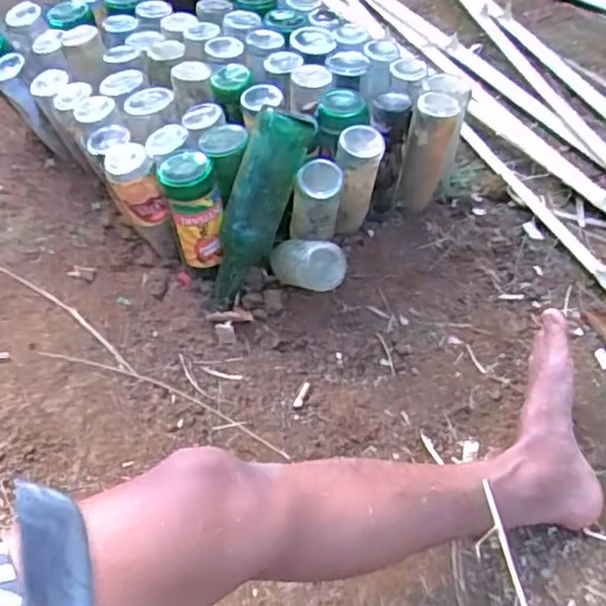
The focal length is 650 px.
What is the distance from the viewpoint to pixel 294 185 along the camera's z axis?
811 millimetres

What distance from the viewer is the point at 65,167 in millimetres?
1085

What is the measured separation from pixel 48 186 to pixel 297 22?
487mm

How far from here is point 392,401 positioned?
0.82m

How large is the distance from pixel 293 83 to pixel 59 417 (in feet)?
1.84

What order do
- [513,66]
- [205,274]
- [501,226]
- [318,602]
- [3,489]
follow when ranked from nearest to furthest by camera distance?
[318,602], [3,489], [205,274], [501,226], [513,66]

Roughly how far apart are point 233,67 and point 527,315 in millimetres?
547

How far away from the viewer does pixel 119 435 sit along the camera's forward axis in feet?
2.65

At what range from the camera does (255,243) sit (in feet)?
2.74

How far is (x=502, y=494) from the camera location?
0.69m

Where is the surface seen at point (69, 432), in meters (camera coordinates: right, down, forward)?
(-0.296, 0.164, 0.824)

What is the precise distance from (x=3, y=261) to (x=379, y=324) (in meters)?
0.59

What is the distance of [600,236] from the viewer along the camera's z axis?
3.339 ft

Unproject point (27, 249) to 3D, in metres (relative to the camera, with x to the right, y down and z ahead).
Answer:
(-0.434, -0.084, 1.022)

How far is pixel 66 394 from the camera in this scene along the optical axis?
33.58 inches

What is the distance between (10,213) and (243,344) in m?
0.49

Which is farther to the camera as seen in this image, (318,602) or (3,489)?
(3,489)

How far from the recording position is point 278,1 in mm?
1071

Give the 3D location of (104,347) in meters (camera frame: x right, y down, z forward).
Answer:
(-0.274, 0.061, 0.898)

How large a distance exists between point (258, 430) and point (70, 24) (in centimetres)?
71.7

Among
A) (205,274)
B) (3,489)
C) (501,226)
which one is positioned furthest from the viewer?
(501,226)

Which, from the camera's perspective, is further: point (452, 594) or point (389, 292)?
point (389, 292)

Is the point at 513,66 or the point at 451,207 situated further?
the point at 513,66
